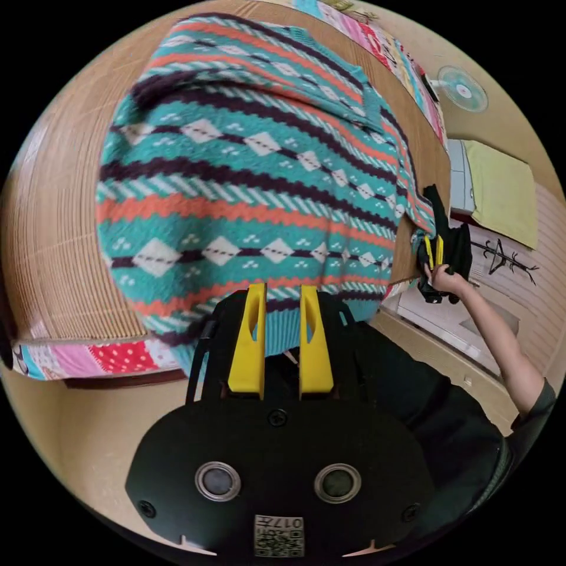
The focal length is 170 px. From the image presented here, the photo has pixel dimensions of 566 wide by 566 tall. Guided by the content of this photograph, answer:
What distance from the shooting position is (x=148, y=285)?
0.136 metres

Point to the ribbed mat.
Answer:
(53, 236)

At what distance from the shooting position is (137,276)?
0.127 meters

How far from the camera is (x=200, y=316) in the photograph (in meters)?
0.191

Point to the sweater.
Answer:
(253, 171)

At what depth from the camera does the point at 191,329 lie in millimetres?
181

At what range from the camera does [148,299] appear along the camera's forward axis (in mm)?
140

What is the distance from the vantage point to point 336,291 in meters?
0.312

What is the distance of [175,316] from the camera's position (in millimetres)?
164

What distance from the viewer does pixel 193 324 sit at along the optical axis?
0.601 feet
